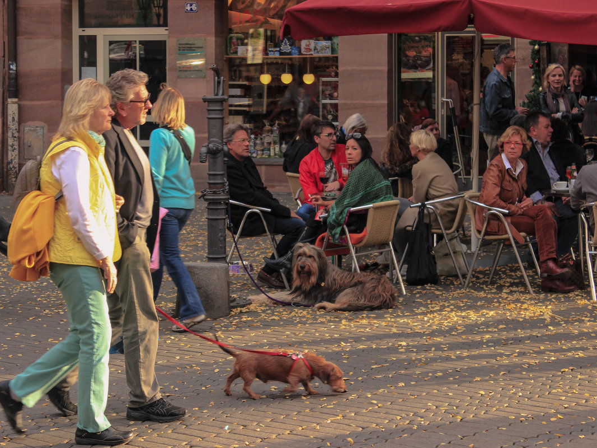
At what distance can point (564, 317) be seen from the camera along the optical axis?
1427 cm

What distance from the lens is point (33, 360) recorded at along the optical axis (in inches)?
464

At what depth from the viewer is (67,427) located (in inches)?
357

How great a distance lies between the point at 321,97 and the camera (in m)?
32.4

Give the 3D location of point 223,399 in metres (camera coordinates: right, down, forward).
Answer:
(-0.43, 1.00, 10.10)

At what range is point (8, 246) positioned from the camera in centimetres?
837

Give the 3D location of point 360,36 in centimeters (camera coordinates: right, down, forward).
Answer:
(107, -322, 3036)

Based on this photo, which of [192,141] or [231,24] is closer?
[192,141]

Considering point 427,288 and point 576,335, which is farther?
point 427,288

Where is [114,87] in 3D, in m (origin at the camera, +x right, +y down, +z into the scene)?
(-1.01, -0.75, 9.75)

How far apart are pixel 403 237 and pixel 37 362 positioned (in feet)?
30.6

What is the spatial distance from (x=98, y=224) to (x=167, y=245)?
506cm

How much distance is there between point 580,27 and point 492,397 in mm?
6560

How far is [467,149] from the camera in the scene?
31473 mm

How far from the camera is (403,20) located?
16.8 m

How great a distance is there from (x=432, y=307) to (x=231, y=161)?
3112mm

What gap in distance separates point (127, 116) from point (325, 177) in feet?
28.0

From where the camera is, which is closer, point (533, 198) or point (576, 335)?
point (576, 335)

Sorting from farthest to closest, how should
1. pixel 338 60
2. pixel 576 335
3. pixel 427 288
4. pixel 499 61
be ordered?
1. pixel 338 60
2. pixel 499 61
3. pixel 427 288
4. pixel 576 335

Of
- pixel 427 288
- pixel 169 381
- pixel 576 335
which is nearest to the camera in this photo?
pixel 169 381

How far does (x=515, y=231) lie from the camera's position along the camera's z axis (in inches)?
640

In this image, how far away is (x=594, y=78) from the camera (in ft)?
96.2

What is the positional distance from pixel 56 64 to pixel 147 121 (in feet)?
6.53
